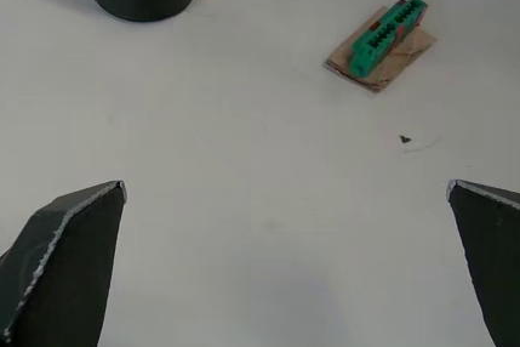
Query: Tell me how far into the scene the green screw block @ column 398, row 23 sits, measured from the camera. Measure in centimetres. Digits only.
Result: 21.7
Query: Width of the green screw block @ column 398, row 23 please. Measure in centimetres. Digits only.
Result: 1.4
